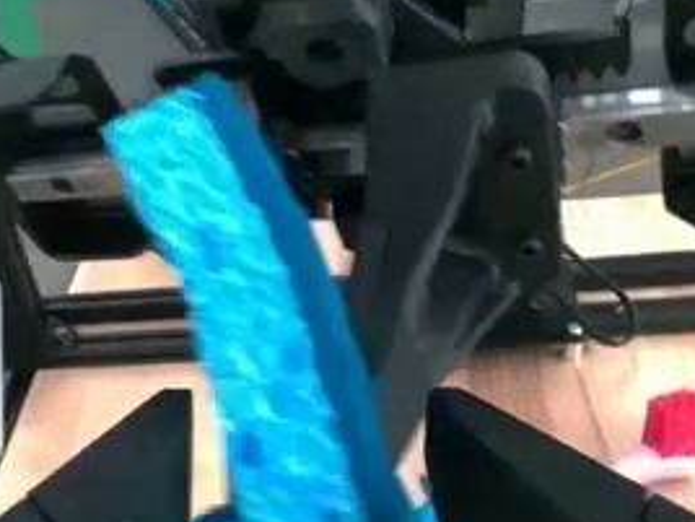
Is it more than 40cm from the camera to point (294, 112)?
No
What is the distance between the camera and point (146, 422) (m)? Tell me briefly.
The z-distance from the camera to point (146, 422) is 0.090m.
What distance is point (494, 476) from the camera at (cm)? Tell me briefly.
From the viewpoint of this photo, point (494, 476) is 8.5cm away.
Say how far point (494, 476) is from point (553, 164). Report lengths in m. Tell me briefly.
The 3D distance between point (494, 476) and point (553, 164) comes to 0.081m.
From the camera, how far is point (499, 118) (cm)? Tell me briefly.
Point (499, 118) is at a depth of 14.6cm.
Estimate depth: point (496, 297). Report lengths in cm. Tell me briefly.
Seen from the camera, point (496, 297) lies at a depth of 17.2cm.
